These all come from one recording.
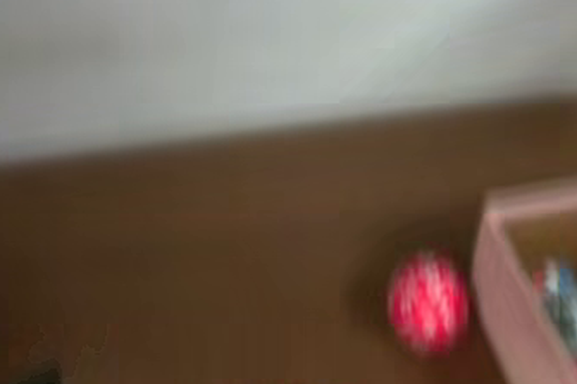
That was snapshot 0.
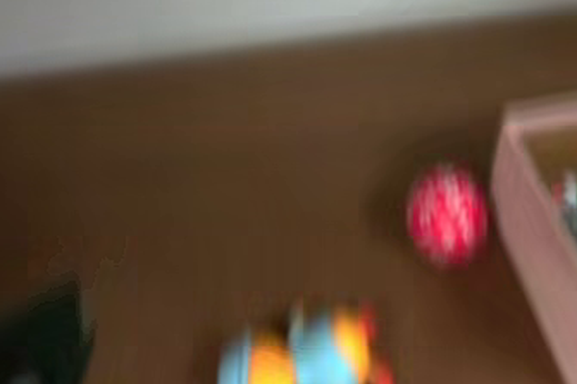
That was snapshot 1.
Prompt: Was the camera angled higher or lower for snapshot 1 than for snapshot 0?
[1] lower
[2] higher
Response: 1

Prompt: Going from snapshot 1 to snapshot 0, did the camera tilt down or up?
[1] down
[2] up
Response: 2

